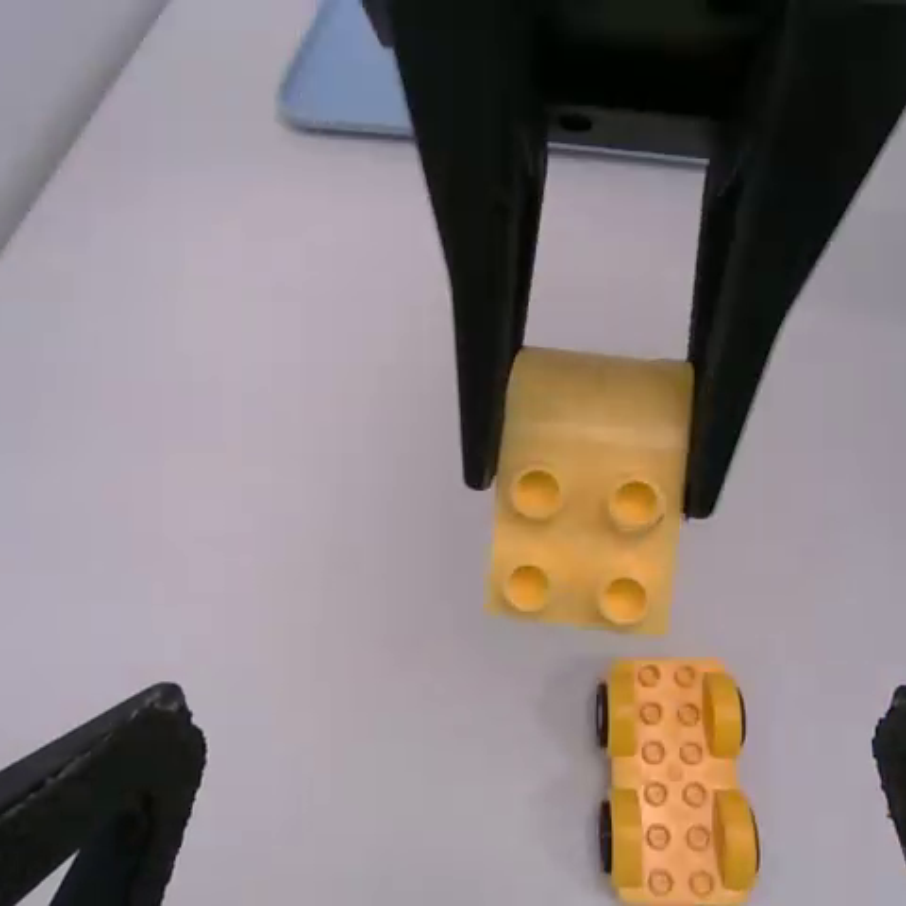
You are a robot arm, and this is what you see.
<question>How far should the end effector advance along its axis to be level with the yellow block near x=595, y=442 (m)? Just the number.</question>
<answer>0.042</answer>
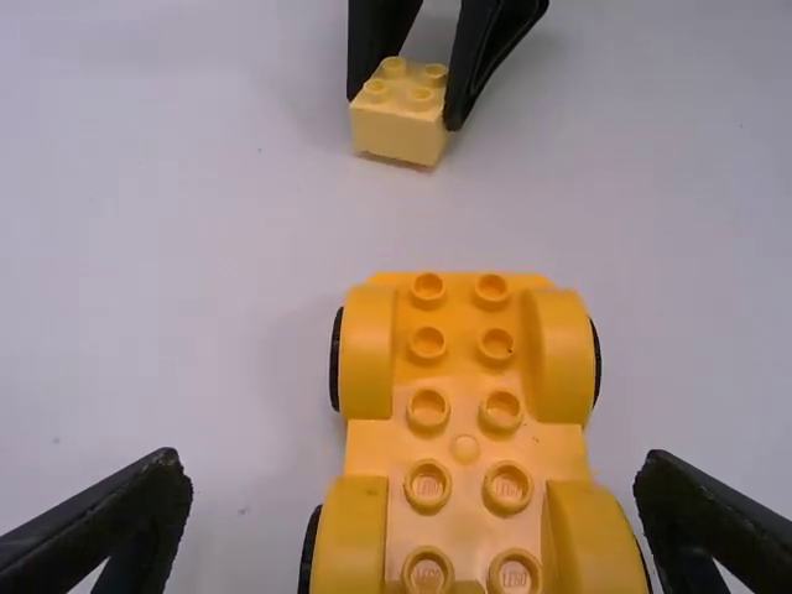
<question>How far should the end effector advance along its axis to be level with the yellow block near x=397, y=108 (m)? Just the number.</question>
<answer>0.112</answer>
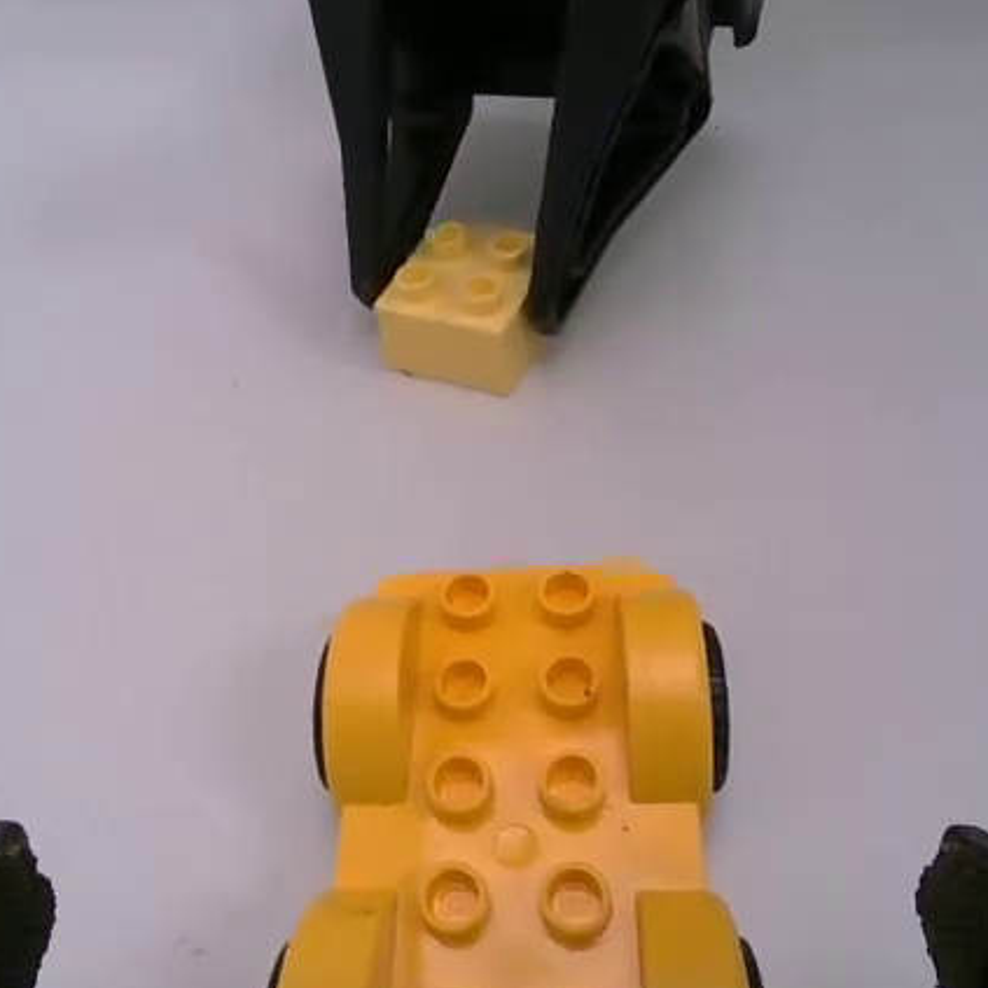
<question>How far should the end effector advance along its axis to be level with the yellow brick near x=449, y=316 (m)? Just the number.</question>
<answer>0.131</answer>
